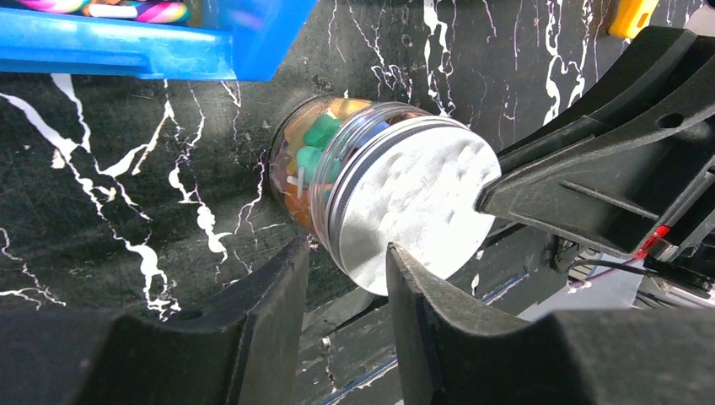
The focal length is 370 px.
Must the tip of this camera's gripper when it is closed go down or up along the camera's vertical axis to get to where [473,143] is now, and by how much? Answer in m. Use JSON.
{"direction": "up", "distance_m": 0.043}

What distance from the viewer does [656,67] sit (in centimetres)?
16.7

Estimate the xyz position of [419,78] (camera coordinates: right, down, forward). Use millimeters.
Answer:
(45, -83, 237)

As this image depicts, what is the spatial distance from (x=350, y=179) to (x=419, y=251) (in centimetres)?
5.0

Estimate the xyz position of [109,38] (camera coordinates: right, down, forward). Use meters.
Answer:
(-0.068, -0.047, 0.101)

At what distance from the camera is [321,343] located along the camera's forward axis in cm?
27.1

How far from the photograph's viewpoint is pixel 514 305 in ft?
1.36

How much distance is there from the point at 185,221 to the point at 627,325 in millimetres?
187

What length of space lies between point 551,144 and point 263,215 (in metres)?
0.15

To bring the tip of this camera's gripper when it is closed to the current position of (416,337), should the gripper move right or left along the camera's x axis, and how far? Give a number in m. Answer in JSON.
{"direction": "right", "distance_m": 0.017}

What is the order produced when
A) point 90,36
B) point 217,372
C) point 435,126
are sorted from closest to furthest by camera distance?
point 217,372, point 90,36, point 435,126

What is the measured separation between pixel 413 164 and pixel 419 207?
2.1 cm

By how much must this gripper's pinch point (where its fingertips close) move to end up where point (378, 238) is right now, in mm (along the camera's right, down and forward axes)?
(14, -4, 1)

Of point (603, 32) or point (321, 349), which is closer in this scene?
point (321, 349)

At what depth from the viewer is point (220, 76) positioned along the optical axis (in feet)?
0.39

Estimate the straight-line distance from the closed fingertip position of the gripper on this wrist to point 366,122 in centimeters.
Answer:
5.3

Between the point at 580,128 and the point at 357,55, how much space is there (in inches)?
4.79

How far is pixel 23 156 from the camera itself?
0.14 m

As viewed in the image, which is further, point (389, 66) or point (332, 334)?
point (332, 334)

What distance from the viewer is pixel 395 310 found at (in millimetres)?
114

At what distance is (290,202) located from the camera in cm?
18.7

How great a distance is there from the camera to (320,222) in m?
0.15

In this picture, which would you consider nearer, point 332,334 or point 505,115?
point 332,334

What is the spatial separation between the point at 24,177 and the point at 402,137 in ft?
0.49

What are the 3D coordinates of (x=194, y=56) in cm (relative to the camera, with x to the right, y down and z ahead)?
(-4.9, -4.7, 11.4)

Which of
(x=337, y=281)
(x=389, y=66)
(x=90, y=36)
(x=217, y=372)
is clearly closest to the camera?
(x=217, y=372)

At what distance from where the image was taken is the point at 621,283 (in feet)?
1.98
